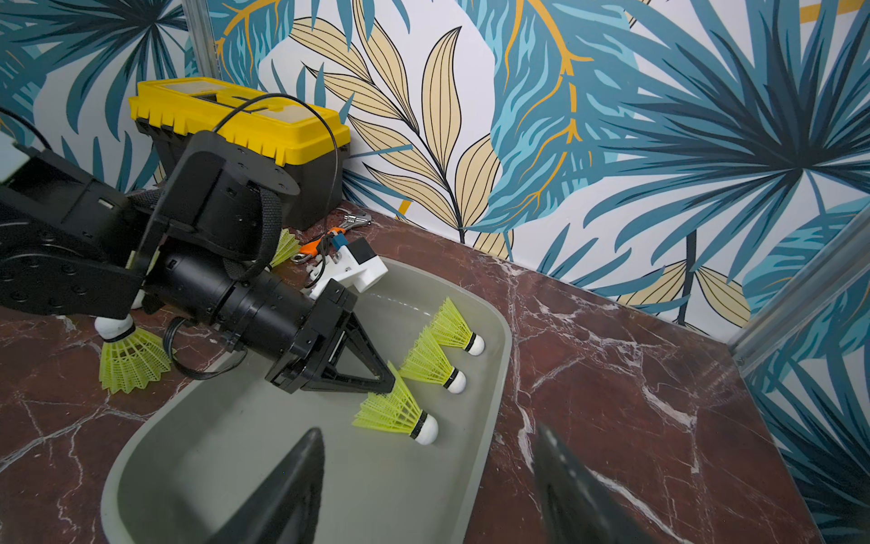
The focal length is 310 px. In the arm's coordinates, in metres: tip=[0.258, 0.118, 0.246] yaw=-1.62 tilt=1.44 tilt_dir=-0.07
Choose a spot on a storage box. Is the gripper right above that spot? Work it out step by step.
Storage box: pixel (500, 357)
Going straight down, the gripper lands: below the image
Offset right in the image ≈ 0.111 m
Offset up in the image ≈ 0.190 m
Image right, in the arm's axes = (cos(yaw), sin(yaw)) = (cos(-1.62), sin(-1.62)) = (-0.049, -0.999)
Image up, in the arm's axes = (-sin(yaw), cos(yaw)) = (0.999, -0.049)
Move = offset right × image right + offset up × image up = 0.111 × (-0.049, -0.999) + 0.190 × (0.999, -0.049) = (0.184, -0.120) m
Target = tip + move = (0.258, 0.118) + (0.184, -0.120) = (0.442, -0.002) m
Length of the move = √(0.184² + (-0.120)²) = 0.220 m
Lined up (within 0.02 m)? 0.220 ≥ 0.02, so no
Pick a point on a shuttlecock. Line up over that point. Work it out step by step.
Shuttlecock: pixel (400, 409)
Going straight down, the gripper lands: below the image
Offset right in the image ≈ 0.001 m
Offset up in the image ≈ 0.125 m
Image right, in the arm's axes = (cos(yaw), sin(yaw)) = (cos(-1.62), sin(-1.62)) = (-0.049, -0.999)
Image up, in the arm's axes = (-sin(yaw), cos(yaw)) = (0.999, -0.049)
Move = offset right × image right + offset up × image up = 0.001 × (-0.049, -0.999) + 0.125 × (0.999, -0.049) = (0.125, -0.007) m
Target = tip + move = (0.258, 0.118) + (0.125, -0.007) = (0.383, 0.111) m
Length of the move = √(0.125² + (-0.007)²) = 0.125 m
Lined up before the move (within 0.02 m)? 0.125 ≥ 0.02, so no
